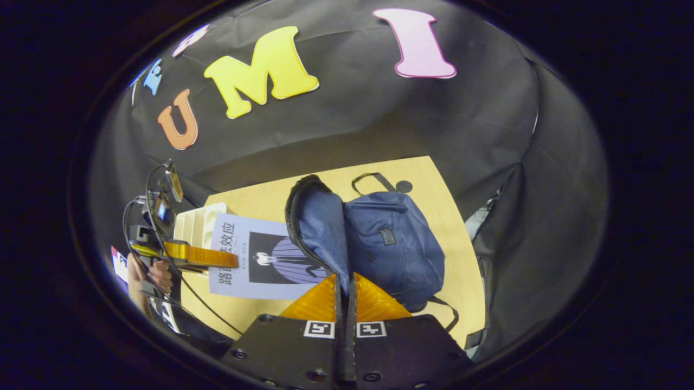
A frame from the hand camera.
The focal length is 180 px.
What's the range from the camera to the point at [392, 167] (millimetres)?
I'd estimate 630 mm.
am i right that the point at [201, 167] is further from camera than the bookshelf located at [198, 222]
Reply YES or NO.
YES.
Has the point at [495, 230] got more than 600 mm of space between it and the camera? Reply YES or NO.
YES.
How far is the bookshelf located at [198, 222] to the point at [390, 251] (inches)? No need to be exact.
~24 in
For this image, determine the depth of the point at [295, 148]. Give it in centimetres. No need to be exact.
Depth: 59 cm.
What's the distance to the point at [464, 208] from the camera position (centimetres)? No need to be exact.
I'd estimate 84 cm.
